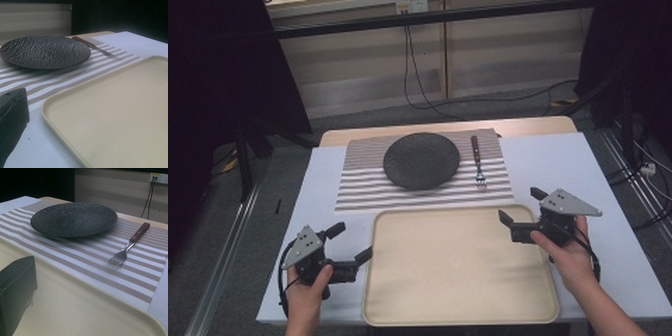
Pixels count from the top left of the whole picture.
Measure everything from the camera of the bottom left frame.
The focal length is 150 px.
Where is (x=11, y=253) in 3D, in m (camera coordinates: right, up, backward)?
(-0.132, -0.002, -0.284)

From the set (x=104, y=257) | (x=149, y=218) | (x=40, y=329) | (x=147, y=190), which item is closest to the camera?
(x=40, y=329)

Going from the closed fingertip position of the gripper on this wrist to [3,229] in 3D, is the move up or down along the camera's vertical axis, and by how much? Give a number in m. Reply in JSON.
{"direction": "up", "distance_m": 0.059}

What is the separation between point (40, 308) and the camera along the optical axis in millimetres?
186

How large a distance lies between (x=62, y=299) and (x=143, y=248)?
0.183 m

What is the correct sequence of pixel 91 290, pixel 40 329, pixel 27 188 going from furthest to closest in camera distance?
pixel 27 188 → pixel 91 290 → pixel 40 329

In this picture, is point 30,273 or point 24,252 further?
point 24,252

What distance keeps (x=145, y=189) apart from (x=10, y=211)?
1204 millimetres

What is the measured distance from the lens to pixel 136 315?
0.168m

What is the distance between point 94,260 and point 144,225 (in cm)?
17.4

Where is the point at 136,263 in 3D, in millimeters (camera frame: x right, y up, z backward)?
(88, -20, -253)

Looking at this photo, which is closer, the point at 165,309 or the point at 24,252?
the point at 165,309

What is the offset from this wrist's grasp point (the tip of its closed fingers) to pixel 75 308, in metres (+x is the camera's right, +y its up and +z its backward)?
(-0.024, -0.062, -0.072)

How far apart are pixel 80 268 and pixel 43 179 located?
3.160 feet

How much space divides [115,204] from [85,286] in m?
1.448

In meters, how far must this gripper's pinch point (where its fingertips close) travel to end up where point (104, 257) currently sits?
0.158

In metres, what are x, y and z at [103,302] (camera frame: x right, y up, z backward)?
(0.024, -0.063, -0.188)

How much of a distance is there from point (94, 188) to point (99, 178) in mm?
114

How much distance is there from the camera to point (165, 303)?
0.188 metres

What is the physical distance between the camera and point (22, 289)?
7.5 centimetres

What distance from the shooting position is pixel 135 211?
4.700ft

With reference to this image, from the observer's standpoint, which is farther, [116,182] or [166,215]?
[116,182]

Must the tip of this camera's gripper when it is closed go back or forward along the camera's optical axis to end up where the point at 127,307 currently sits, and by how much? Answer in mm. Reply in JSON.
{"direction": "forward", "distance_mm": 63}

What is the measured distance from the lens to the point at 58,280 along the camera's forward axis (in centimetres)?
22.3

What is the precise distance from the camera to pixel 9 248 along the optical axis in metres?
0.294

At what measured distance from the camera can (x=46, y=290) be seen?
0.208 m

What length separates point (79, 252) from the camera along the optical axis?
28.4 cm
